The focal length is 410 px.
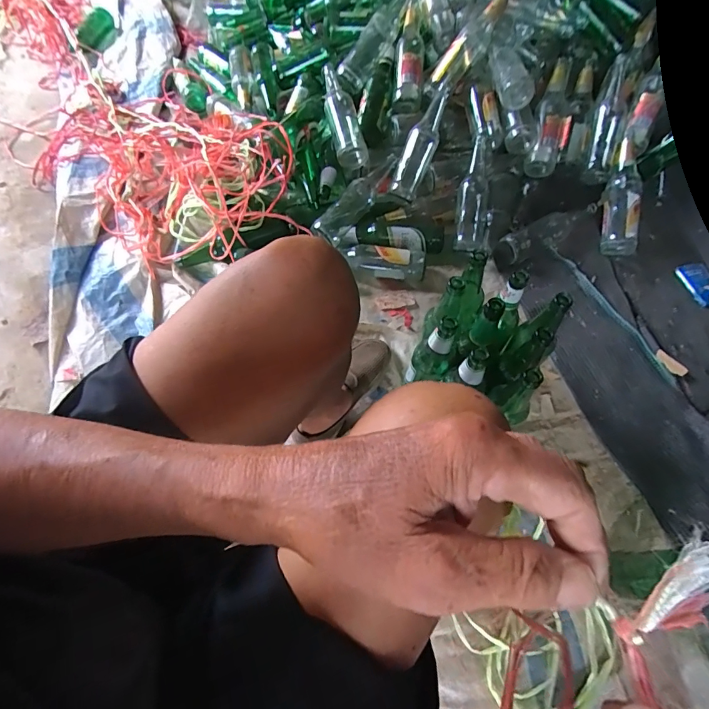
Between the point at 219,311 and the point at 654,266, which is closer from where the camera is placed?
the point at 219,311

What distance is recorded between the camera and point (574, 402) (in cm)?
82.9

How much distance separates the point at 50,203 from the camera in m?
1.232

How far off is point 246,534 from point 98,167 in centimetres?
135.5

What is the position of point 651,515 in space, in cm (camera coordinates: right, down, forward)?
(53.6, 29.1, 73.5)

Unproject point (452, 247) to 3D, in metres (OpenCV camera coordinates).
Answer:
(0.238, -0.258, 0.984)

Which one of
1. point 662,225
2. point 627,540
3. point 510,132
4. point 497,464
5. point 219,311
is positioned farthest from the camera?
point 662,225

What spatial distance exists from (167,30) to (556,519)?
227.0 cm

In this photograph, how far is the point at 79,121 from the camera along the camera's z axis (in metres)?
1.271

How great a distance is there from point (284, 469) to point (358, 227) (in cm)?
92.6

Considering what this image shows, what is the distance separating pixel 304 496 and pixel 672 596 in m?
0.140

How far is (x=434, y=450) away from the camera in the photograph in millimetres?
155

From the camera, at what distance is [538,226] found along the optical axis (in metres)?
1.034

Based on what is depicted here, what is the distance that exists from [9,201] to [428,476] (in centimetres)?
159.8

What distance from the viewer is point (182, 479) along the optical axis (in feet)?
0.568

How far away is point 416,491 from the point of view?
0.148 meters

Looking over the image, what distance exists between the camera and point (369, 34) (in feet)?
3.469

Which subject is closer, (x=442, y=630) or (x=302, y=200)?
(x=442, y=630)

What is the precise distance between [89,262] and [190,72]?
2.947 ft

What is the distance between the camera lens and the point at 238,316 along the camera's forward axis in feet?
0.979

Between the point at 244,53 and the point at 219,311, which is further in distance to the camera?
the point at 244,53

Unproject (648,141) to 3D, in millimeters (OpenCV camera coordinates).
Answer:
(744, -540, 1033)

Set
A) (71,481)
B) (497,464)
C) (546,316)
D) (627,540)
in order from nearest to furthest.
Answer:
(497,464)
(71,481)
(546,316)
(627,540)
